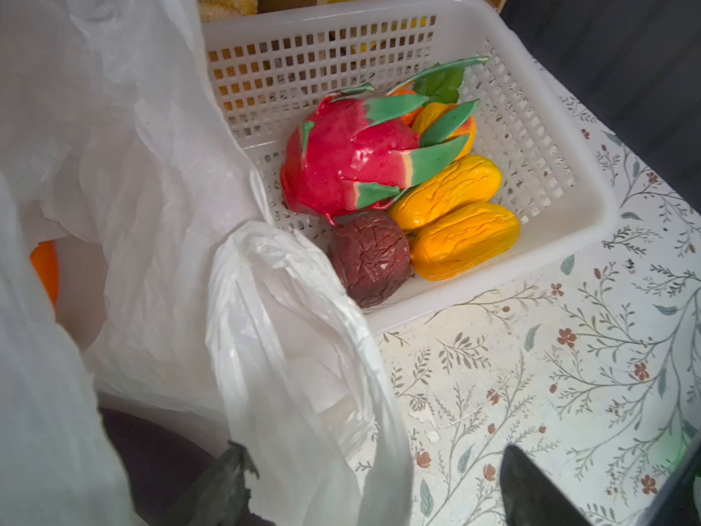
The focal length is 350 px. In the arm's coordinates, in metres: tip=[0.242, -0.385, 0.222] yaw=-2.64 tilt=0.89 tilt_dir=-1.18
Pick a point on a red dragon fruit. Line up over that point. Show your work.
Red dragon fruit: at (345, 164)
Where the gripper would land: (330, 445)
Gap right in the picture ~ 0.000 m
Gap up in the picture ~ 0.189 m
Picture right, in the arm's axes = (cos(yaw), sin(yaw)) = (cos(-2.64), sin(-2.64)) = (-0.877, -0.481)
Picture up, in the arm's axes = (-sin(yaw), cos(yaw)) = (0.481, -0.877)
Move = gap right * picture right + gap up * picture up = 0.000 * (-0.877, -0.481) + 0.189 * (0.481, -0.877) = (0.091, -0.166) m
Target = tip + move = (0.242, -0.385) + (0.091, -0.166) = (0.333, -0.551) m
Length of the move = sqrt(0.091**2 + (-0.166)**2) = 0.189 m
Already lined up (within 0.02 m)? 0.189 >= 0.02, so no
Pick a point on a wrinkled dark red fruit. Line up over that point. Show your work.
Wrinkled dark red fruit: at (370, 259)
Where the gripper would land: (330, 445)
Gap right in the picture ~ 0.022 m
Gap up in the picture ~ 0.123 m
Picture right, in the arm's axes = (cos(yaw), sin(yaw)) = (cos(-2.64), sin(-2.64)) = (-0.877, -0.481)
Picture up, in the arm's axes = (-sin(yaw), cos(yaw)) = (0.481, -0.877)
Move = gap right * picture right + gap up * picture up = 0.022 * (-0.877, -0.481) + 0.123 * (0.481, -0.877) = (0.040, -0.118) m
Target = tip + move = (0.242, -0.385) + (0.040, -0.118) = (0.282, -0.503) m
Length of the move = sqrt(0.040**2 + (-0.118)**2) = 0.125 m
Already lined up (within 0.02 m)? 0.125 >= 0.02, so no
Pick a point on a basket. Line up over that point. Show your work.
Basket: at (607, 211)
Where the gripper would land: (330, 445)
Gap right in the picture ~ 0.200 m
Gap up in the picture ~ 0.153 m
Picture right, in the arm's axes = (cos(yaw), sin(yaw)) = (cos(-2.64), sin(-2.64)) = (-0.877, -0.481)
Picture up, in the arm's axes = (-sin(yaw), cos(yaw)) = (0.481, -0.877)
Move = gap right * picture right + gap up * picture up = 0.200 * (-0.877, -0.481) + 0.153 * (0.481, -0.877) = (-0.102, -0.230) m
Target = tip + move = (0.242, -0.385) + (-0.102, -0.230) = (0.140, -0.615) m
Length of the move = sqrt((-0.102)**2 + (-0.230)**2) = 0.252 m
Already lined up (within 0.02 m)? 0.252 >= 0.02, so no
